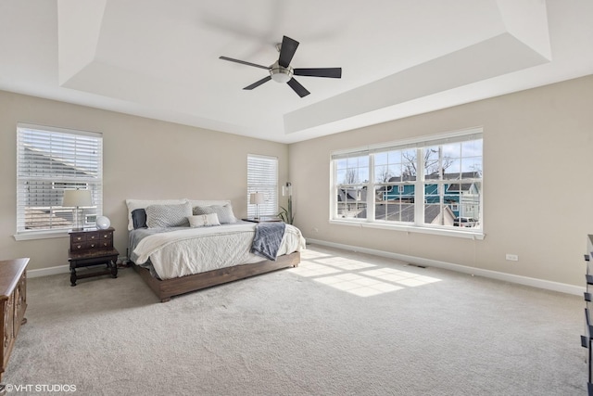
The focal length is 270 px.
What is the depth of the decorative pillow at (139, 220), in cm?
442.6
